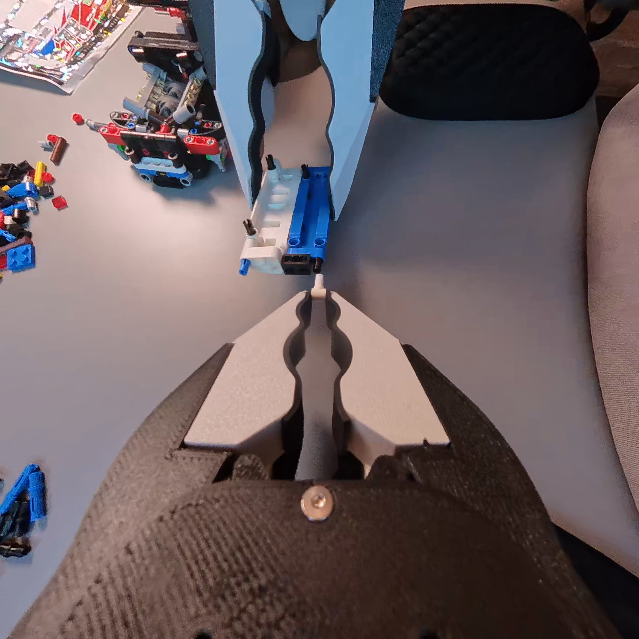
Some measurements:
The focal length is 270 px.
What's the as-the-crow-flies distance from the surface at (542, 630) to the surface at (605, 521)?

0.169 m.

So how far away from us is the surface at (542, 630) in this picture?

0.037 m.

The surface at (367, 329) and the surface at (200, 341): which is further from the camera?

The surface at (200, 341).

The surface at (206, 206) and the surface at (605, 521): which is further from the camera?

The surface at (206, 206).

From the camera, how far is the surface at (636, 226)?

0.157 m.

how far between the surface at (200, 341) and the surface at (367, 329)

0.120 m.

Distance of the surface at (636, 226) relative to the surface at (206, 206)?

0.280 m.

